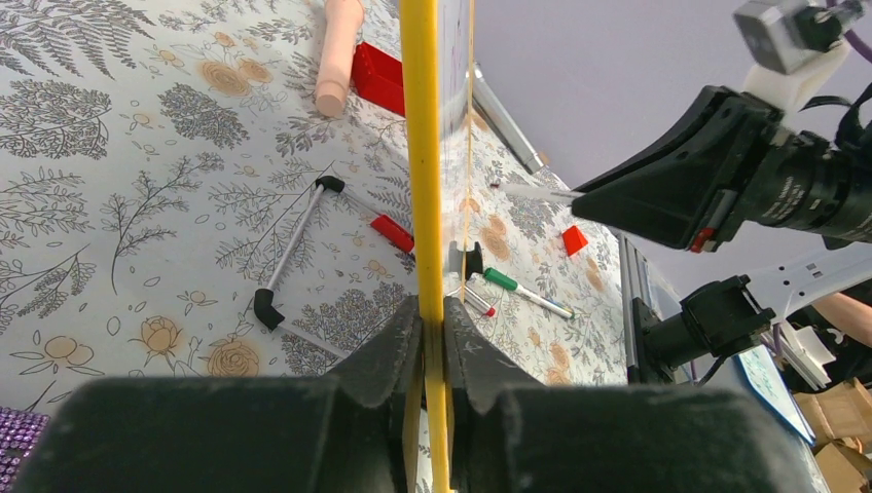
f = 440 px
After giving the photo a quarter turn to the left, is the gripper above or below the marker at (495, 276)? below
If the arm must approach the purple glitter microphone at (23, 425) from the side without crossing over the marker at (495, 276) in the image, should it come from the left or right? left
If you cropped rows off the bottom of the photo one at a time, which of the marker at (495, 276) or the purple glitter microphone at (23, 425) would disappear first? the purple glitter microphone
